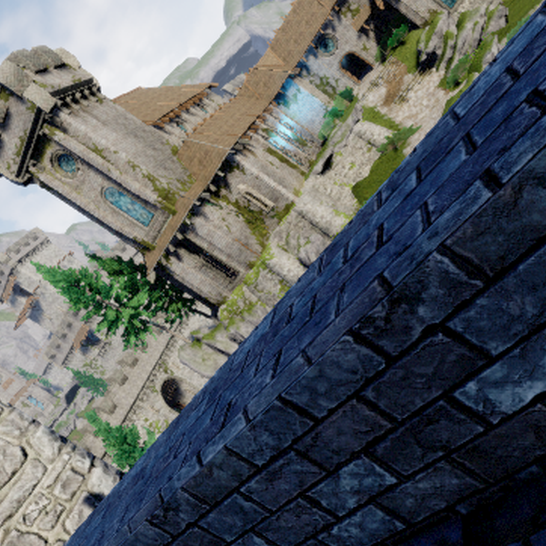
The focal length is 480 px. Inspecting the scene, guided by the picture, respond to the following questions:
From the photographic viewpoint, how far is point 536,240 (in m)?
1.54

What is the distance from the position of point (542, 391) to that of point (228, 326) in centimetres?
3260

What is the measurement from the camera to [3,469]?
25.1 ft

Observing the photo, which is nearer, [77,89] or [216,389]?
[216,389]

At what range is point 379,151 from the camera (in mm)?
35987

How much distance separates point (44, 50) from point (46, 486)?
32754 millimetres

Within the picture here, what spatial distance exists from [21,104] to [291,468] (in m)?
33.4

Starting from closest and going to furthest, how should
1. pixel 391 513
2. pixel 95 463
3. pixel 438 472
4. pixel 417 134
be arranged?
pixel 438 472 → pixel 391 513 → pixel 95 463 → pixel 417 134

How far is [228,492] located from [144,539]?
86 centimetres

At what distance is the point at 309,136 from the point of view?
44695mm

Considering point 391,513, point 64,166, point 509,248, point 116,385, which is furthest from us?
point 116,385

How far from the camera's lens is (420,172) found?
82.1 inches

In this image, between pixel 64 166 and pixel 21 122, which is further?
pixel 64 166

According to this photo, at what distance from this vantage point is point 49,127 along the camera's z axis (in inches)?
1181

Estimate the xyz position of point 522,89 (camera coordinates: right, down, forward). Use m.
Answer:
(0.81, -0.60, 1.67)

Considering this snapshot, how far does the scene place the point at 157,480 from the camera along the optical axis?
295 centimetres

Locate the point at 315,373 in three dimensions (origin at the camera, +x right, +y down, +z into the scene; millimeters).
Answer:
(166, 408, 1970)

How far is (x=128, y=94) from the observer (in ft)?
144

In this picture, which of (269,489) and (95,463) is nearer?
(269,489)

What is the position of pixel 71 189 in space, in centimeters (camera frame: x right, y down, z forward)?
(-1401, -577, 3240)

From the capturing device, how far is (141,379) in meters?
55.6

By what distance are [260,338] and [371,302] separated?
116 cm

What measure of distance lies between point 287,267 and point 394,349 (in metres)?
29.6
